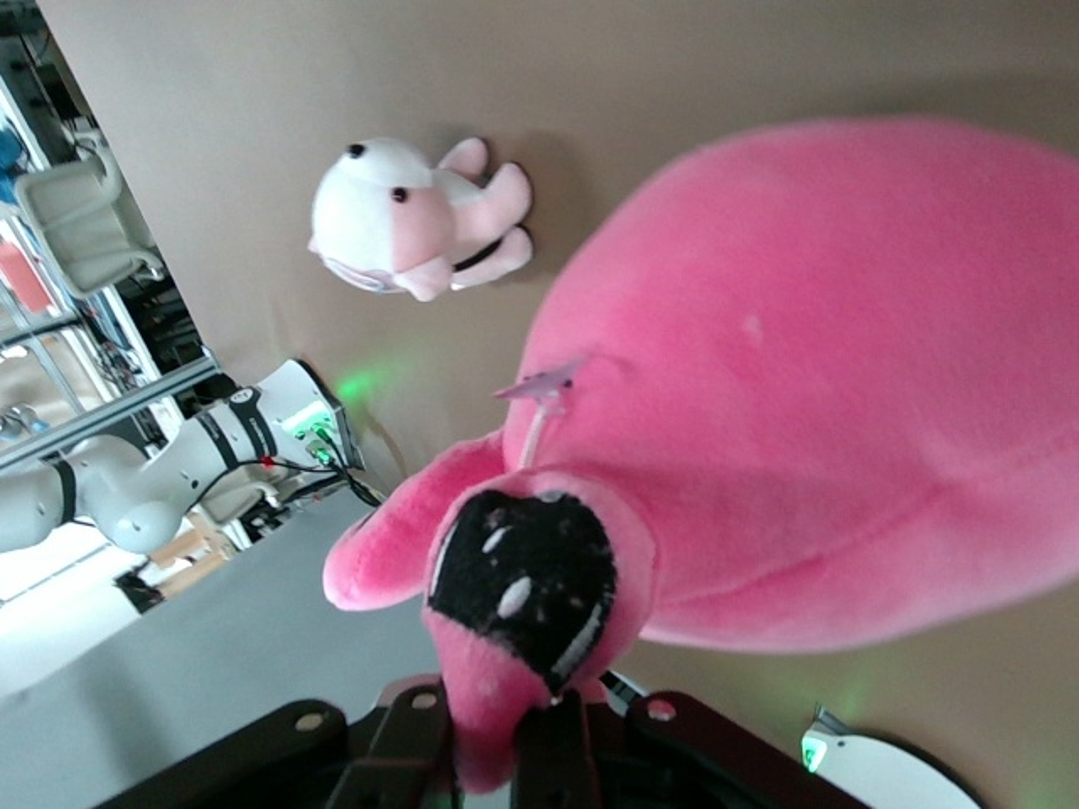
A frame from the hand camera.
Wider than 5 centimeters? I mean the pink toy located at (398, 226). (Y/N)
Y
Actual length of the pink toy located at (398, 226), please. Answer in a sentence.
I make the pink toy located at (398, 226) about 16.3 centimeters.
